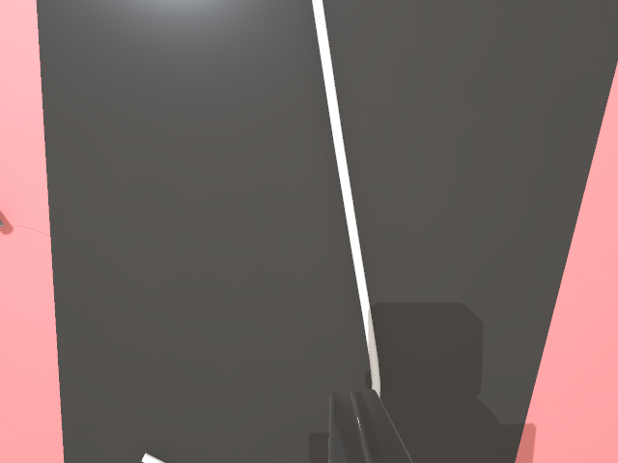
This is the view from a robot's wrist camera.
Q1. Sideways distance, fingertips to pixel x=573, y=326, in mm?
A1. right by 121

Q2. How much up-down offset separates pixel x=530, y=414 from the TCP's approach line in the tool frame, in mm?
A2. down by 67

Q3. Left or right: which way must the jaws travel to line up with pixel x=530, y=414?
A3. right

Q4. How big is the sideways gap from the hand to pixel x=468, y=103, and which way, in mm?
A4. right by 57

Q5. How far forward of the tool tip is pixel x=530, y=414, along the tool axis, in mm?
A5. 88

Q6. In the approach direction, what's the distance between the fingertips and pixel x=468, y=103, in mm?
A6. 76

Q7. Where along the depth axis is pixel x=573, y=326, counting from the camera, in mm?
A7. 211

